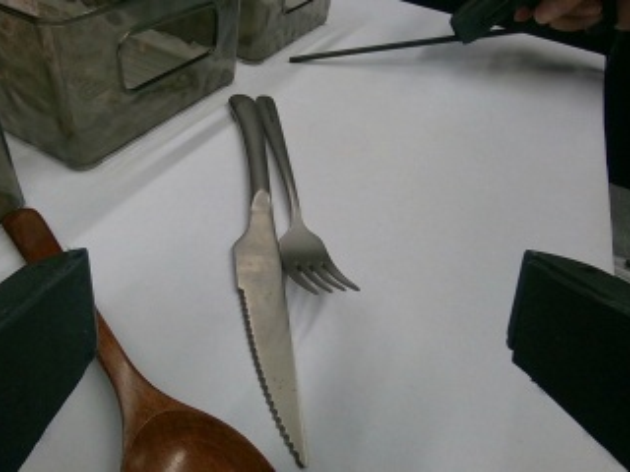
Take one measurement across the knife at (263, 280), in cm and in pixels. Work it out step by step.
True size ≈ 2.0 cm
Endpoints: (237, 284), (282, 278)
Size in the image = √((282 - 237)² + (284 - 278)²) = 45 px
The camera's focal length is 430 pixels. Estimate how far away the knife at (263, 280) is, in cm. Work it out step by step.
Depth = focal length × true size / size in the image = 430 × 2.0 / 45 = 19.1 cm
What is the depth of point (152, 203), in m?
0.216
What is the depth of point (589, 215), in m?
0.258
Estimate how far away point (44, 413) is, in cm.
6.8
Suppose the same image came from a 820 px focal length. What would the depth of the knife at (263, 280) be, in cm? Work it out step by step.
Depth = focal length × true size / size in the image = 820 × 2.0 / 45 = 36.4 cm
